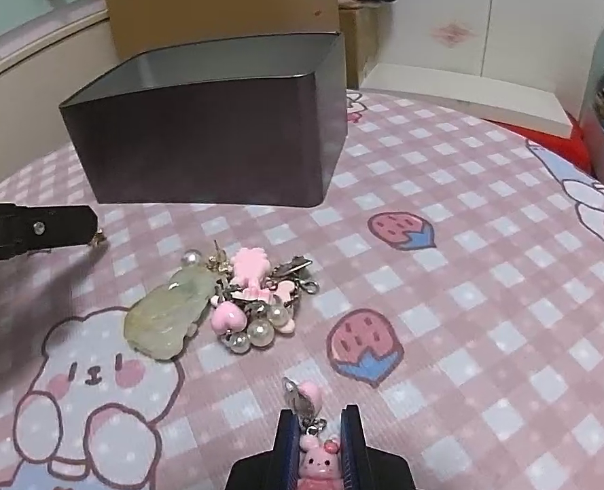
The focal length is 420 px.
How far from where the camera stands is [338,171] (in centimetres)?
23.6

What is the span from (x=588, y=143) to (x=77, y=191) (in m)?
1.428

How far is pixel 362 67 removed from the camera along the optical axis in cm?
123.3

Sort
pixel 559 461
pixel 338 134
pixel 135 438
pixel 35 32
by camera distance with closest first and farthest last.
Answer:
pixel 559 461
pixel 135 438
pixel 338 134
pixel 35 32

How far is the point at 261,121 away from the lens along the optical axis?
18.5 cm

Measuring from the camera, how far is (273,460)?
8.4 cm

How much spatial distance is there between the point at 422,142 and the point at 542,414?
0.613 feet

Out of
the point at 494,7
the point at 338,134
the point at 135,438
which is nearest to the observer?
the point at 135,438

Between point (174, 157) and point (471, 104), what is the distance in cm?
113.5

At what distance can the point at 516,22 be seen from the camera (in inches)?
45.27

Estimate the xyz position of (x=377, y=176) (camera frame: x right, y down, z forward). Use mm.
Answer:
(41, -39, 230)

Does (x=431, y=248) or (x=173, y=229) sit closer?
(x=431, y=248)

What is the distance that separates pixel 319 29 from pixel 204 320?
2.983ft

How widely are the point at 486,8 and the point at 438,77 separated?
0.320m

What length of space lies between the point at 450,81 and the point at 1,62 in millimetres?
1258

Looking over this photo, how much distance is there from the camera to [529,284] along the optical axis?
162 mm

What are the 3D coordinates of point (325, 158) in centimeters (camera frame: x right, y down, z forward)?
(1.1, -4.4, 21.0)

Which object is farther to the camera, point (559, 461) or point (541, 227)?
point (541, 227)

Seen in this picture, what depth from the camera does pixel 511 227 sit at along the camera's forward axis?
0.191 meters

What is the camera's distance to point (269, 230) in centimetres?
20.1

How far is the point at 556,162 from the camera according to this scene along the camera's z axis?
0.239 m

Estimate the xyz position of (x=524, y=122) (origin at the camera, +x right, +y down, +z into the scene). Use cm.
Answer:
(63.8, -38.9, 108.1)

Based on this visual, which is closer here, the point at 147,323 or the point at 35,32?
the point at 147,323
